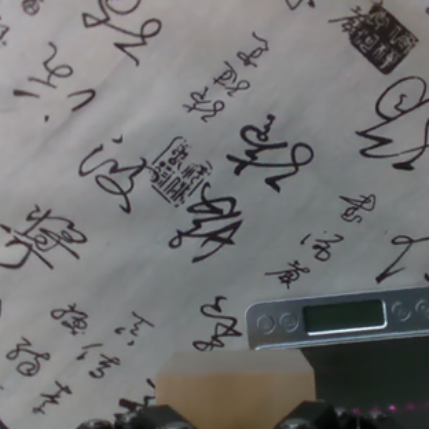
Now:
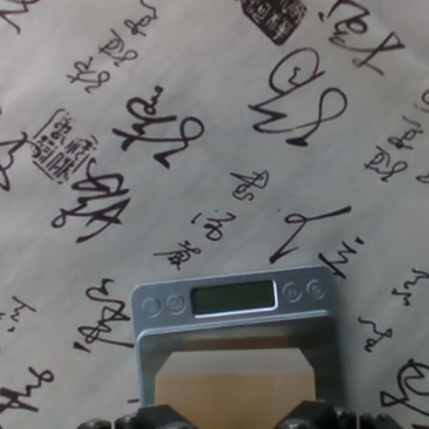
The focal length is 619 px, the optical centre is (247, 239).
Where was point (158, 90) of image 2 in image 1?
[270, 118]
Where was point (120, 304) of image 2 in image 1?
[232, 320]
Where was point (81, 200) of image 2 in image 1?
[196, 221]
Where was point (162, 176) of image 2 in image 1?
[273, 199]
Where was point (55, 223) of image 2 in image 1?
[172, 243]
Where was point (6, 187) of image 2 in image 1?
[127, 210]
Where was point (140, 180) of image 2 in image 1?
[252, 203]
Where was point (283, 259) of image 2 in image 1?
[390, 279]
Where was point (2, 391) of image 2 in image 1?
[121, 401]
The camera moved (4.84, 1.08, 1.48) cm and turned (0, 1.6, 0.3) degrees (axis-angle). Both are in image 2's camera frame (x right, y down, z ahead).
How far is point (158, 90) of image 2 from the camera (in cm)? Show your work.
In image 1: (270, 118)
Lens distortion: small
Corrected for the turn = (270, 118) rotated by (0, -1.6, -0.3) degrees = (252, 118)
Parallax in x = 252 − 158 = 94 px
Pixels from centre = 252 − 247 = 5 px
Depth = (focal length × move right − pixels from centre × move ahead) / parallax = (619 × 4.84 − 5 × 1.48) / 94 = (2995.96 − 7.4) / 94 = 2988.56 / 94 = 31.8 cm
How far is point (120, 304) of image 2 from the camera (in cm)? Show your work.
In image 1: (232, 320)
Lens distortion: small
Corrected for the turn = (232, 320) rotated by (0, -1.6, -0.3) degrees = (215, 320)
Parallax in x = 215 − 120 = 95 px
Pixels from centre = 215 − 247 = -32 px
Depth = (focal length × move right − pixels from centre × move ahead) / parallax = (619 × 4.84 − (-32) × 1.48) / 95 = (2995.96 − (-47.36)) / 95 = 3043.32 / 95 = 32.0 cm
